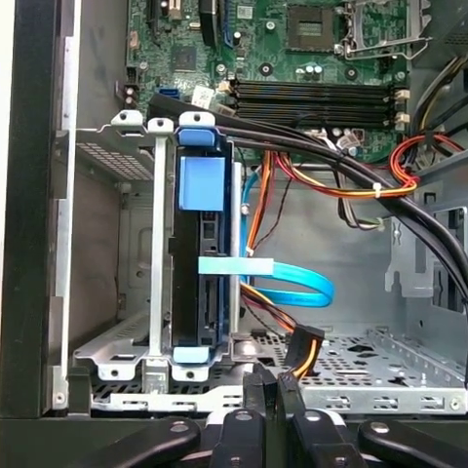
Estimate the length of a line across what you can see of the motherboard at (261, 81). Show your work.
True size ~ 24.0 cm
Opposite edges: (127, 81), (406, 81)
Size in the image = 406 - 127 = 279 px
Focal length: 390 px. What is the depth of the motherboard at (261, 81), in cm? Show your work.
Distance = focal length * true size / size in the image = 390 * 24.0 / 279 = 33.5 cm
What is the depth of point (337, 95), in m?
0.329
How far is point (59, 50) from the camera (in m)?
0.176
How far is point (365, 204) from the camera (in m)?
0.343
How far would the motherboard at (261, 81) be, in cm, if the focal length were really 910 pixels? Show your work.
Distance = focal length * true size / size in the image = 910 * 24.0 / 279 = 78.3 cm
